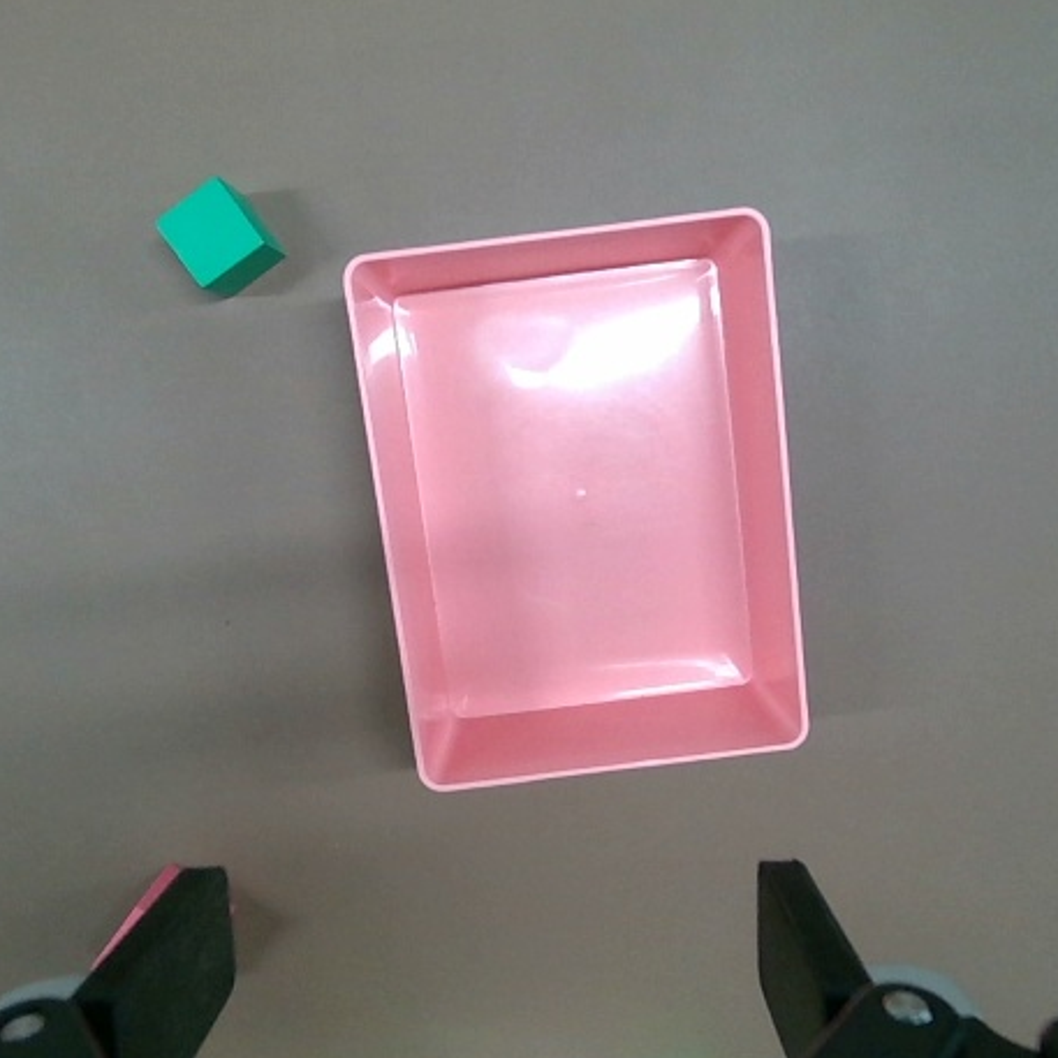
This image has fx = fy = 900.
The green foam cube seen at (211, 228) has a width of 2.1 in.
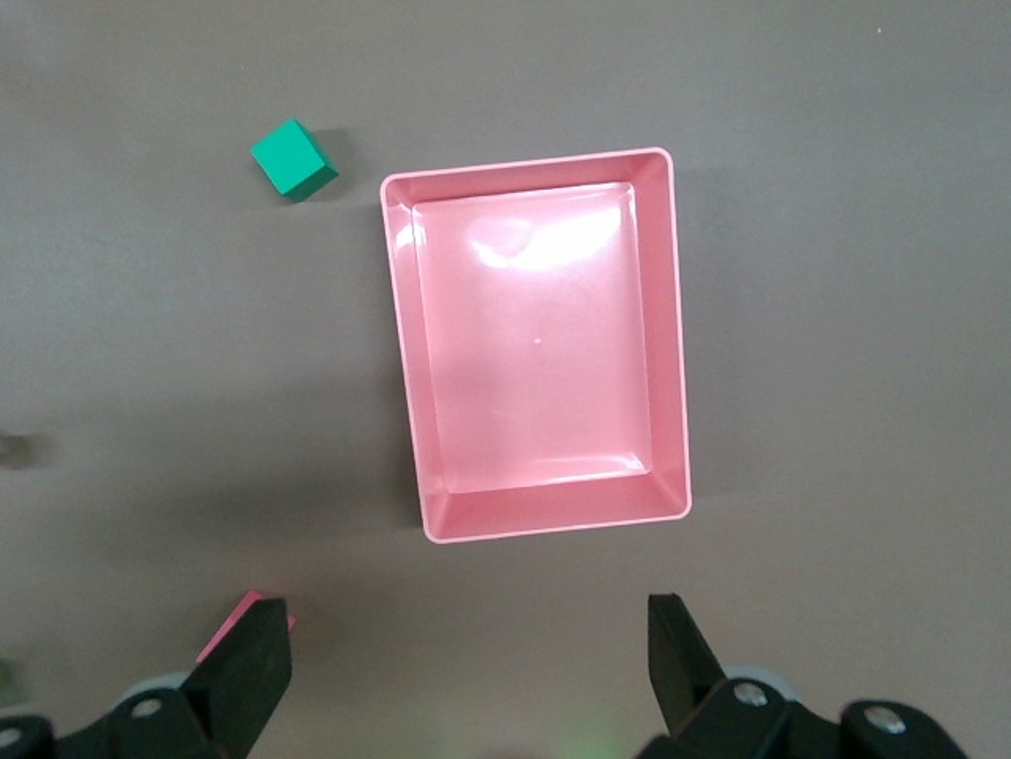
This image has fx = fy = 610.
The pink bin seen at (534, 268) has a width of 9.6 in.
